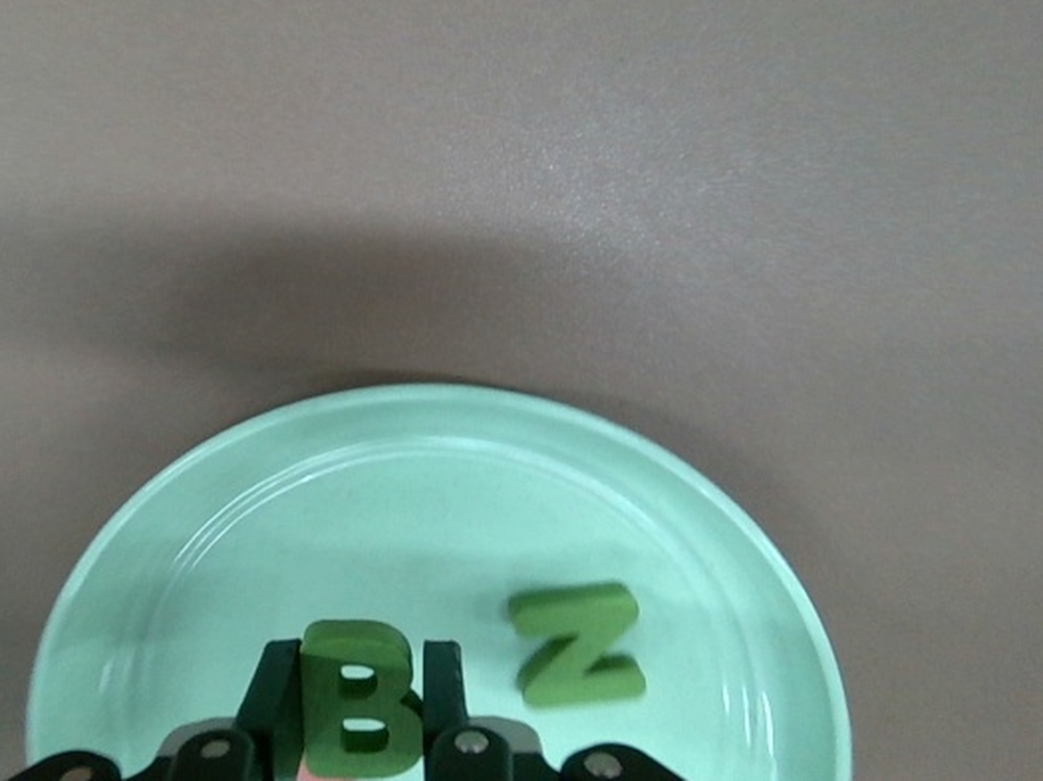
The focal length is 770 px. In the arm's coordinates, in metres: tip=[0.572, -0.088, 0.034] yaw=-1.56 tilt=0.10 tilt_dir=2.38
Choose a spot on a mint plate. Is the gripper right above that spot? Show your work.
Mint plate: pixel (171, 539)
Going straight down, the gripper lands at: (361, 682)
Gap right in the picture: about -0.051 m
Gap up in the picture: about 0.020 m
Picture right, in the arm's axes = (cos(yaw), sin(yaw)) = (cos(-1.56), sin(-1.56)) = (0.011, -1.000)
Picture up, in the arm's axes = (-sin(yaw), cos(yaw)) = (1.000, 0.011)
Move = gap right * picture right + gap up * picture up = -0.051 * (0.011, -1.000) + 0.020 * (1.000, 0.011) = (0.019, 0.051) m
Goal = tip + move = (0.572, -0.088) + (0.019, 0.051) = (0.591, -0.037) m
Length of the move = sqrt(0.019^2 + 0.051^2) = 0.054 m
Lined up (within 0.02 m)? 0.054 >= 0.02, so no
